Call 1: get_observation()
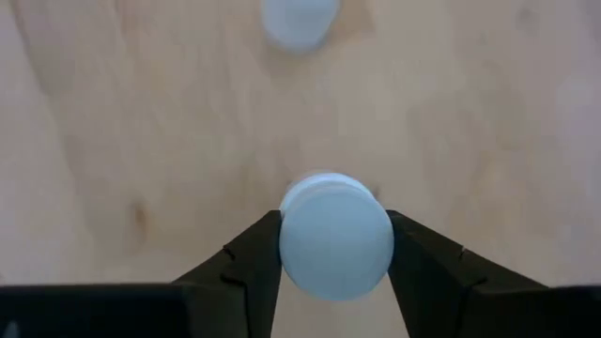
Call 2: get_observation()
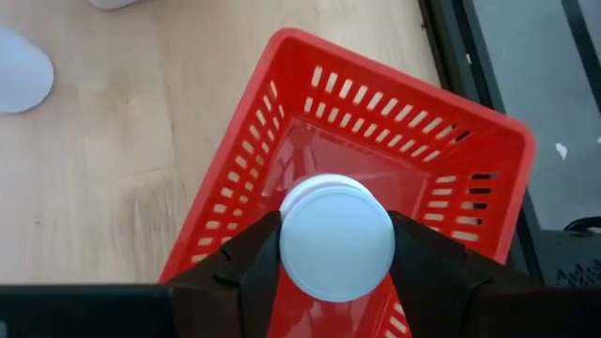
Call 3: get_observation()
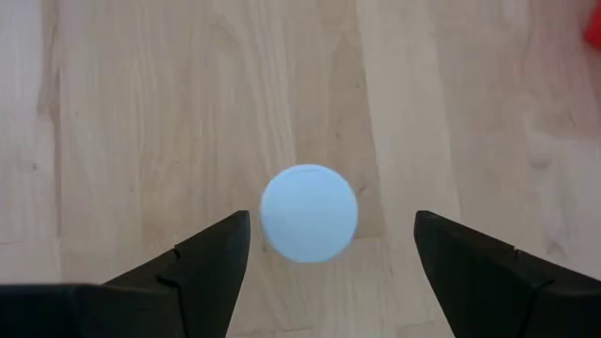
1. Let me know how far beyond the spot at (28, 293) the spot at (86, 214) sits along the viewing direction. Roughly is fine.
5 inches.
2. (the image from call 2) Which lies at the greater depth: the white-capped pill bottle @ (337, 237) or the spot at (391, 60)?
The spot at (391, 60).
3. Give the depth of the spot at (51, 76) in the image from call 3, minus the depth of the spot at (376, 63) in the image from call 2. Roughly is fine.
3 inches.
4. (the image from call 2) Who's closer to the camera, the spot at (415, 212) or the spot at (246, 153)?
The spot at (246, 153).
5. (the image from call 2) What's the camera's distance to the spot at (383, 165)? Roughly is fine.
7 inches.
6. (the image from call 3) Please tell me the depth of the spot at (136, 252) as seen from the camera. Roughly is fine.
7 inches.
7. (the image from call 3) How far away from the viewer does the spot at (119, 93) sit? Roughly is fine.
7 inches.
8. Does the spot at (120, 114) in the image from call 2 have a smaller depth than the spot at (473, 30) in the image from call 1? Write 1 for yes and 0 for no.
1
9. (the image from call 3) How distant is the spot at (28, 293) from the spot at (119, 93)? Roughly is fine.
7 inches.
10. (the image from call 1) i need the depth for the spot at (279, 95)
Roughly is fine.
7 inches.
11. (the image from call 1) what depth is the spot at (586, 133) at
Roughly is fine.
8 inches.
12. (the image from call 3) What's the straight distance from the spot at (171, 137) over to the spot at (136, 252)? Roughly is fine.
3 inches.
